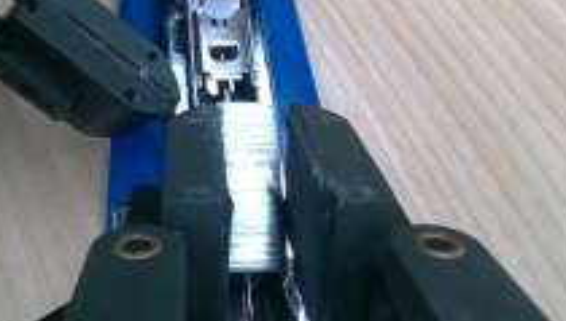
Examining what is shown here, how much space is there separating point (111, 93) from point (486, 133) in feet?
0.35

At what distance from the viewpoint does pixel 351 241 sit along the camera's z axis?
76mm

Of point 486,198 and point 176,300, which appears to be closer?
point 176,300

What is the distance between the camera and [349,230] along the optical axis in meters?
0.07

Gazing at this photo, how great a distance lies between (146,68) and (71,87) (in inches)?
0.65

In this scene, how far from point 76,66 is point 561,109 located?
0.14 metres

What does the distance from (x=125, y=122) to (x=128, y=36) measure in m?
0.02

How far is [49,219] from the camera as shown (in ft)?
0.47

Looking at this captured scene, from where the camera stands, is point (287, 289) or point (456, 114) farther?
point (456, 114)

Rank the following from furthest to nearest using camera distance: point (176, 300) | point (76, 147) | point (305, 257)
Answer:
1. point (76, 147)
2. point (305, 257)
3. point (176, 300)

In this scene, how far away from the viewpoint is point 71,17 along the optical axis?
0.369 ft

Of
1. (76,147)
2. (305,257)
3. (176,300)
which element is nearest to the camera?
(176,300)

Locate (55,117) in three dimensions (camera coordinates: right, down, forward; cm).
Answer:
(-4.9, -0.9, 12.0)

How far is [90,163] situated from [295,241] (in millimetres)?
77

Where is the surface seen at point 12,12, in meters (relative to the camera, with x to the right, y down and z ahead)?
(-0.053, -0.029, 0.107)

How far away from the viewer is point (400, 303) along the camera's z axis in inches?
2.74

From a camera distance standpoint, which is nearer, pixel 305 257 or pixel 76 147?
pixel 305 257

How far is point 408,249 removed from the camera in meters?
0.07

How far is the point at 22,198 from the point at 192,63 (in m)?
0.06

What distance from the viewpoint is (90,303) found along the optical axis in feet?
0.19

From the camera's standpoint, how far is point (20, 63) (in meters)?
0.11

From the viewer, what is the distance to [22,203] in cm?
14.2

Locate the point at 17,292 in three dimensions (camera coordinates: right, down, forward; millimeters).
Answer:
(-63, 31, 134)
